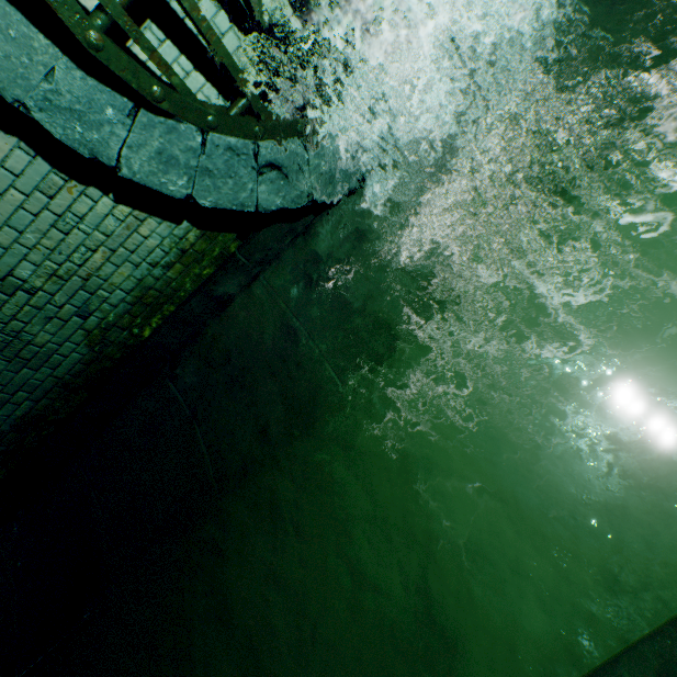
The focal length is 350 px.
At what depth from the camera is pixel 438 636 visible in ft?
5.40

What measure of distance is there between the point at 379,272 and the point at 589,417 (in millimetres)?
1613

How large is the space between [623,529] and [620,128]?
2324mm

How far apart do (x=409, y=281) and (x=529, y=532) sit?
65.0 inches

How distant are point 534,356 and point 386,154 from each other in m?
1.87

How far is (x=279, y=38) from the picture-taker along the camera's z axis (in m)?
2.08

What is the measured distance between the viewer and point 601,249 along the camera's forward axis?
2.08 m

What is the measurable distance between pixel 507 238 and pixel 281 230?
1.73m

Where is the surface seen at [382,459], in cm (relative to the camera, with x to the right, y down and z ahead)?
(27, 76, 220)

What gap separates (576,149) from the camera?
2334 millimetres

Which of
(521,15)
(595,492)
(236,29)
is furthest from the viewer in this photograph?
(521,15)

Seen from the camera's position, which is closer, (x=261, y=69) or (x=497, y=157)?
(x=261, y=69)

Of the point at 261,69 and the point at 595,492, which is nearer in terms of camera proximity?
the point at 595,492

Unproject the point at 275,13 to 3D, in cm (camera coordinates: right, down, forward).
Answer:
(-39, -203, 220)

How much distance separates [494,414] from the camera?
197cm

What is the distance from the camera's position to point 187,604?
246 cm

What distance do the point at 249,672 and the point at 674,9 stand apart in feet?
16.4

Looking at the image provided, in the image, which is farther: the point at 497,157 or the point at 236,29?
the point at 497,157

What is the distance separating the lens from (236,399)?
9.52 ft

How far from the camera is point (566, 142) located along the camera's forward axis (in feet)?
7.86

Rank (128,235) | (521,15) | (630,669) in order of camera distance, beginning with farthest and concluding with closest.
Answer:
(521,15) > (128,235) > (630,669)

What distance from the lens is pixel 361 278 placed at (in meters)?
2.77

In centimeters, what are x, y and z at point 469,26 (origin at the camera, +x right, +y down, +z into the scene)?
(91, -216, 247)
